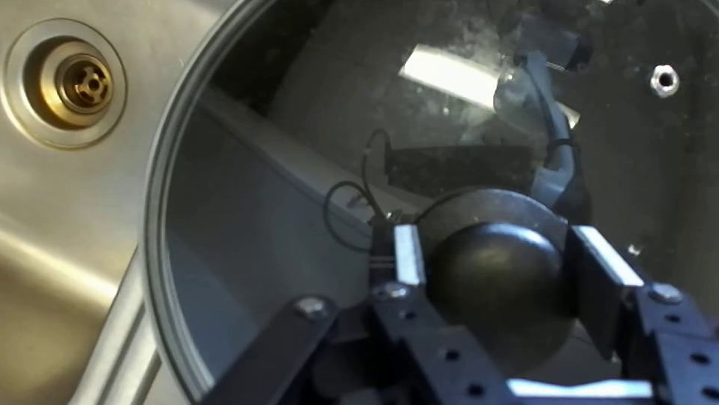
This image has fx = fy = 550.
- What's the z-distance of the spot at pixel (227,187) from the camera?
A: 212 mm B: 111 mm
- A
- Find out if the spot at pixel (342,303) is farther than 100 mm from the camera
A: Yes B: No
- A
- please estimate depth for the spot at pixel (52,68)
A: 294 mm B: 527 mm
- B
